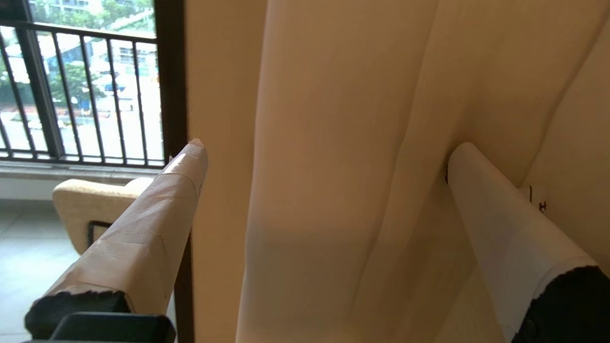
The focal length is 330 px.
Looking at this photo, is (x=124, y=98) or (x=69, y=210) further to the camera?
(x=124, y=98)

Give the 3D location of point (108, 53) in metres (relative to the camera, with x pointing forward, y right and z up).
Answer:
(1.696, -1.018, 0.609)

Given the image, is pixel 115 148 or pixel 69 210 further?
pixel 115 148

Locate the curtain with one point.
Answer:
(342, 157)

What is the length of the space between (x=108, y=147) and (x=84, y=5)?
0.765 meters

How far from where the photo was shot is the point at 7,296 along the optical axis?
4.896ft

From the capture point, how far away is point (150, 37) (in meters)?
1.679

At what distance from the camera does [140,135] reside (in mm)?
1954

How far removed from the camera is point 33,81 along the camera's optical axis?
1.710 meters

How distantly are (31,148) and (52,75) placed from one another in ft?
1.592

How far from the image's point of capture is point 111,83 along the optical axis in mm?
1774

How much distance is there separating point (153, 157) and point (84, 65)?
600 mm

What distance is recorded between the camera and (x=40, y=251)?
5.642ft

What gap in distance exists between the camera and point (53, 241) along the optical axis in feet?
5.899

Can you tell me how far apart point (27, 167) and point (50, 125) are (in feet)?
0.964

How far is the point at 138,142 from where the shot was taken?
6.467 feet

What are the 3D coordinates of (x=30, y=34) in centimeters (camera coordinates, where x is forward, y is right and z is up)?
(159.9, -134.7, 67.3)
